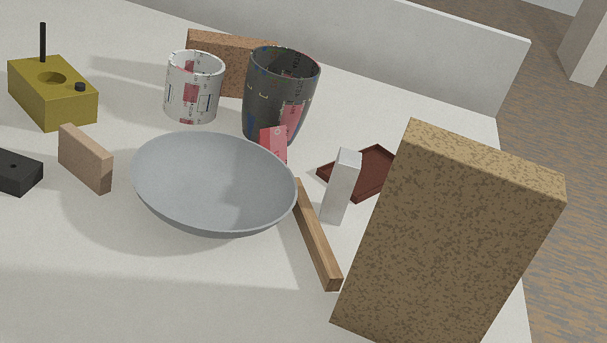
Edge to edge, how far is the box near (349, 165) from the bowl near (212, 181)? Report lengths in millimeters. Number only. 33
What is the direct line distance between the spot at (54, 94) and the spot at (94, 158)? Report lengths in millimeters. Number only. 124
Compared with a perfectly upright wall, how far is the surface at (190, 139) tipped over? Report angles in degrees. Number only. 29
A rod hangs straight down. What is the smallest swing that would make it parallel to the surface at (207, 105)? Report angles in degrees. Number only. 1
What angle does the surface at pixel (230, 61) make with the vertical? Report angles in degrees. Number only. 0
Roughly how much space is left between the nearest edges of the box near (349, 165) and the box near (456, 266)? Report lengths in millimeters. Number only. 102
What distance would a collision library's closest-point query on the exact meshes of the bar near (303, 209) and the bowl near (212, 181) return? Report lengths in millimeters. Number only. 15
